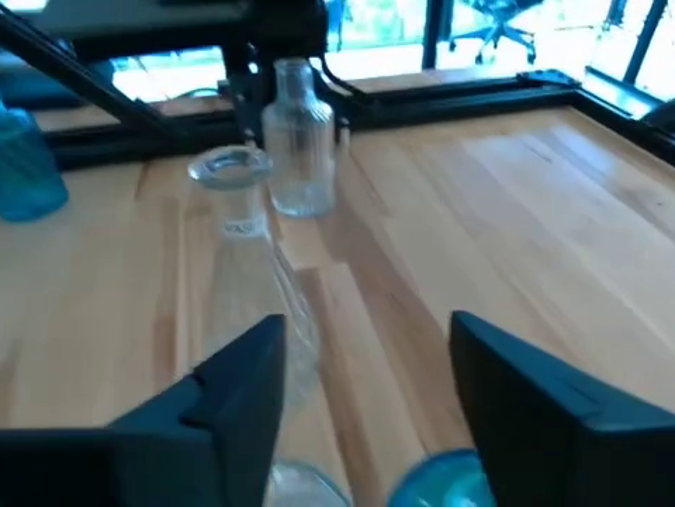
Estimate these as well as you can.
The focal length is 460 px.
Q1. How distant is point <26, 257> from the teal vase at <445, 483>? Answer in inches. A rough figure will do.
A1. Roughly 15 in

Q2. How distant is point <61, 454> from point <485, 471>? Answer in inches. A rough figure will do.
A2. Roughly 3 in

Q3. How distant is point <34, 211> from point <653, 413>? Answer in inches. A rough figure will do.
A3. Roughly 19 in

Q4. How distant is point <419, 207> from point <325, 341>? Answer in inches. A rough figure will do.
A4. Roughly 7 in

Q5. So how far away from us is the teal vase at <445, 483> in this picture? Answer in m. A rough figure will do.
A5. Roughly 0.15 m

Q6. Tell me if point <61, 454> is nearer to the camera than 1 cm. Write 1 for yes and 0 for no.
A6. 0

